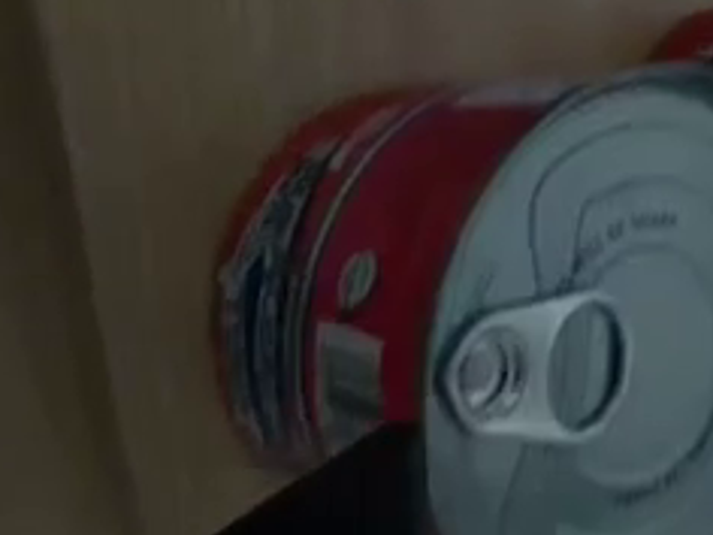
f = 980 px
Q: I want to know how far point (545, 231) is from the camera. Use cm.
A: 12.6
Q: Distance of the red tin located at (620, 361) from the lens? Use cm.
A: 13.5
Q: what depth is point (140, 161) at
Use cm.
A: 16.3
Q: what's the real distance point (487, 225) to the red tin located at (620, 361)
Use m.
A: 0.031
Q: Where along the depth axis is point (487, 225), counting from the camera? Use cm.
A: 12.1
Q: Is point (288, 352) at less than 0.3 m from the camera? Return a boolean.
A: true
